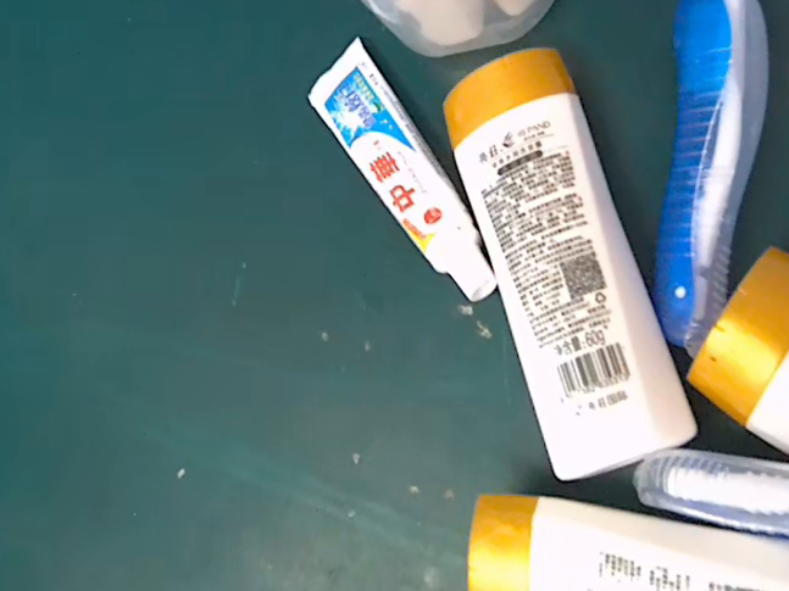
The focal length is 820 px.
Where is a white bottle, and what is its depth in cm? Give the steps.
Position in the image: (607, 397)
Opposite edges: (500, 58), (628, 463)
Size in pixels = √((628 − 500)² + (463 − 58)²) = 425 px
Physical size ≈ 11.9 cm
Depth = focal length × physical size ÷ size in pixels = 820 × 11.9 ÷ 425 = 23.0 cm
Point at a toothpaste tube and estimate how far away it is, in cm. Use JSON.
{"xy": [355, 104], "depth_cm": 29.8}
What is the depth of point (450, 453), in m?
0.263
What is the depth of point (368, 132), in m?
0.292
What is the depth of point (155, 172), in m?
0.345
